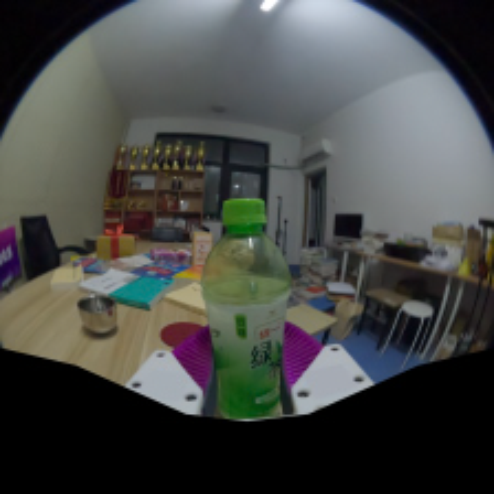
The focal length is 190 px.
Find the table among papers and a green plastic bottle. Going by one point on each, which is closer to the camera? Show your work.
Table among papers: at (142, 327), depth ≈ 30.0 cm
Green plastic bottle: at (248, 320), depth ≈ 9.1 cm
Compare the depths: 9.1 < 30.0
Closer: green plastic bottle
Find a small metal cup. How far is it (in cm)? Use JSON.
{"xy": [98, 316], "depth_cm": 23.4}
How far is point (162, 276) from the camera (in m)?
0.578
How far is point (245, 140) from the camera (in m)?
3.334
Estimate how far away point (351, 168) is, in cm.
233.8
